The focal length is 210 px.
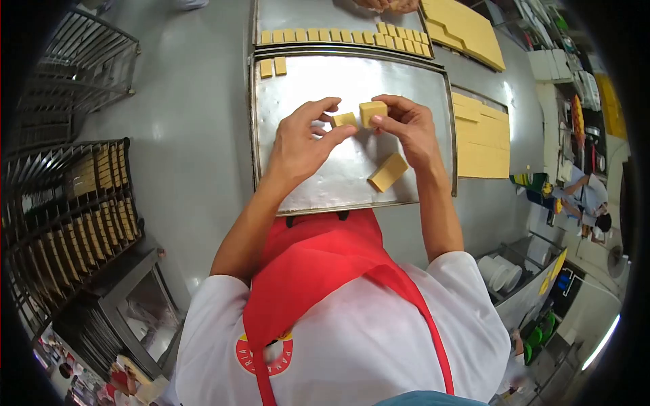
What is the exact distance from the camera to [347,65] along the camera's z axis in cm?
33.7

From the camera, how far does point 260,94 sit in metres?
0.335

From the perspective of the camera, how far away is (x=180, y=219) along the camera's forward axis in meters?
1.257

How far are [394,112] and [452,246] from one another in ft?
0.881

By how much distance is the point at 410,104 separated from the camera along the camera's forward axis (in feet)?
0.872

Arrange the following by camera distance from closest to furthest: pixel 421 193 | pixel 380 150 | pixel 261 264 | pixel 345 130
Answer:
pixel 345 130 → pixel 261 264 → pixel 421 193 → pixel 380 150

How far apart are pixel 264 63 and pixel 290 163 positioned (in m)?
0.226

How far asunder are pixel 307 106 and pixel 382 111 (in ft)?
0.372

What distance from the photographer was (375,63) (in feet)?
1.117

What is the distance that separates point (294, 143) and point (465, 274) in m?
0.340

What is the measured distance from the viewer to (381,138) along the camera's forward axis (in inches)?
14.84

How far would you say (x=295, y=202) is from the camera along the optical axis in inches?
15.46

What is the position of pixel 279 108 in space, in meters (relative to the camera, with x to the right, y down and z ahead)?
(-0.070, -0.186, 0.347)

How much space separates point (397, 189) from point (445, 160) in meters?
0.153

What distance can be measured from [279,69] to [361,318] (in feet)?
1.356

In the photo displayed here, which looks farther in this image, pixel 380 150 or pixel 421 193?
pixel 380 150

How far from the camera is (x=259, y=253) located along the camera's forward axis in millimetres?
306

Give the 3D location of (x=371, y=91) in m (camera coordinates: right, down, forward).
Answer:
(0.105, -0.235, 0.354)

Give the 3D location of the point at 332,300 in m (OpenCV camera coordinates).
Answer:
(0.018, 0.108, 0.232)

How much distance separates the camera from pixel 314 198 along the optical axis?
1.300 feet

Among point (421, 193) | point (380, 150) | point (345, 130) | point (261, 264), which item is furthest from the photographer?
point (380, 150)
